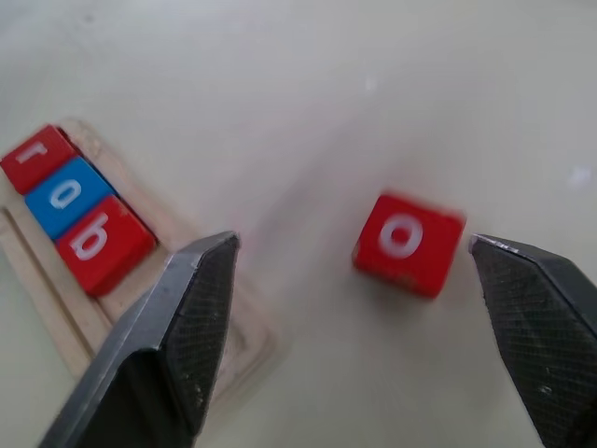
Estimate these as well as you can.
1. Poking the red letter block at [407, 243] so it moves toward the image's vertical centre line: left or right side?
Right.
2. Is the pixel column number of the blue block at [76, 189] lower than that of the image's centre column?
Yes.
3. Is a rightward move in the image the correct choice for getting from the blue block at [76, 189] to the red letter block at [407, 243]?
Yes.
